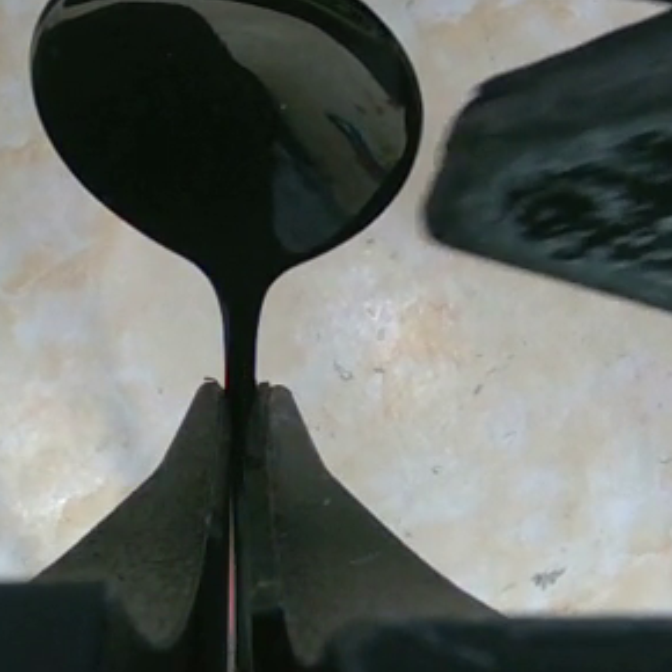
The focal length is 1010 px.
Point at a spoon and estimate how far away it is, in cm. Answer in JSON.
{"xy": [225, 91], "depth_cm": 9.9}
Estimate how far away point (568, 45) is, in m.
0.315
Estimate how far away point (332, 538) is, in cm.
8.9
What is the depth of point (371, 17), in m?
0.094
